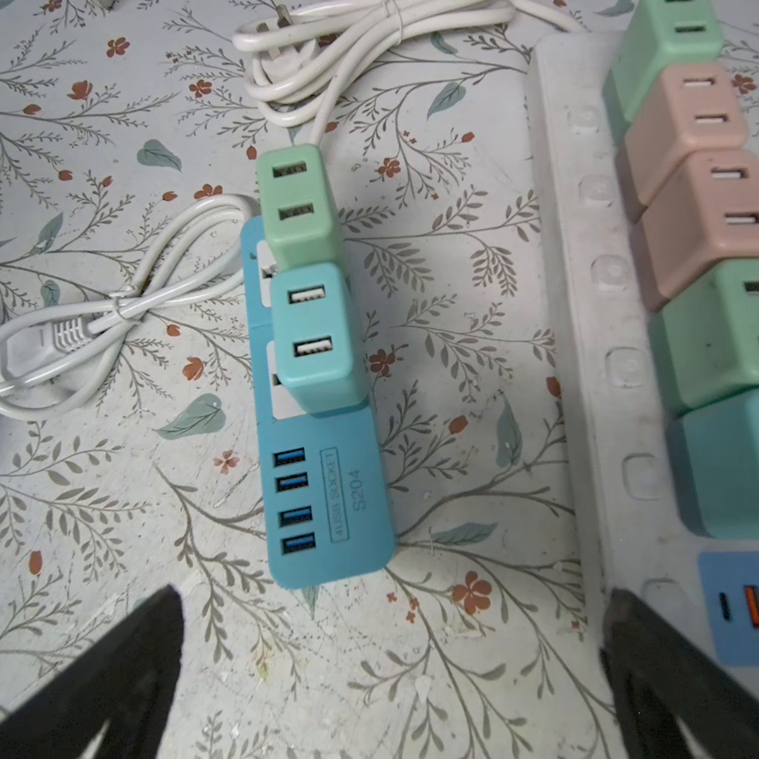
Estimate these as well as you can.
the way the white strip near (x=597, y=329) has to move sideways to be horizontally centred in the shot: left.
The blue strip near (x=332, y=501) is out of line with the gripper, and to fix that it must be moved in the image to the right.
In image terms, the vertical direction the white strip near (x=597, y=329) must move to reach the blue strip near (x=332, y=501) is down.
